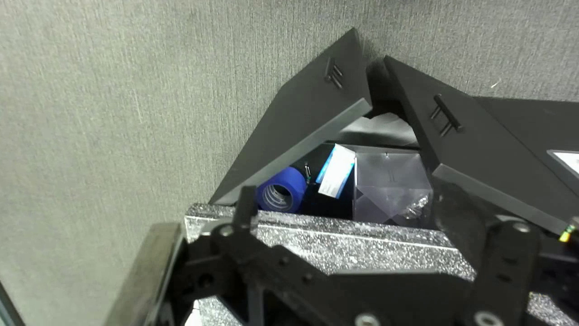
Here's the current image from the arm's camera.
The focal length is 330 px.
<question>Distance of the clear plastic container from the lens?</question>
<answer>70.9 cm</answer>
